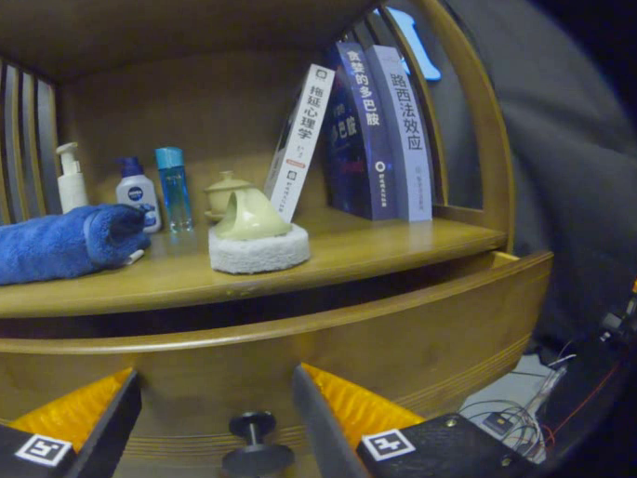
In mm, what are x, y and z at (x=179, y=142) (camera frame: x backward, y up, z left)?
(-463, 197, 226)

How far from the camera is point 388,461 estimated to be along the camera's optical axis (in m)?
0.061

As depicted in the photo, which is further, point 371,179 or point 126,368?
point 371,179

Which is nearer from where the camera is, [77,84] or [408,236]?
[408,236]

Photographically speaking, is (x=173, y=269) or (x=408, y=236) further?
(x=408, y=236)

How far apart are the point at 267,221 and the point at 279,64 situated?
0.466 metres

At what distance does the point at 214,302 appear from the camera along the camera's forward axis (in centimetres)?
18.2

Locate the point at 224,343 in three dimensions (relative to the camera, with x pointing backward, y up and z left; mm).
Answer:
(-135, -59, 43)

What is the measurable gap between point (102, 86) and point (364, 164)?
0.482 m

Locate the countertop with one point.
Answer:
[361, 259]

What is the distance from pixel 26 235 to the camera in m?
0.174

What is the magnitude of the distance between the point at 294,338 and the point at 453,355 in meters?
0.125

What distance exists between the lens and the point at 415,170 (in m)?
0.337

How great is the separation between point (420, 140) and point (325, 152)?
21.4cm

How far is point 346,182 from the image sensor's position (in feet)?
1.428

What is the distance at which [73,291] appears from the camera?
0.168m

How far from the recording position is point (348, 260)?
22.3 cm

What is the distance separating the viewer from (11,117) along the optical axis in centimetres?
22.1
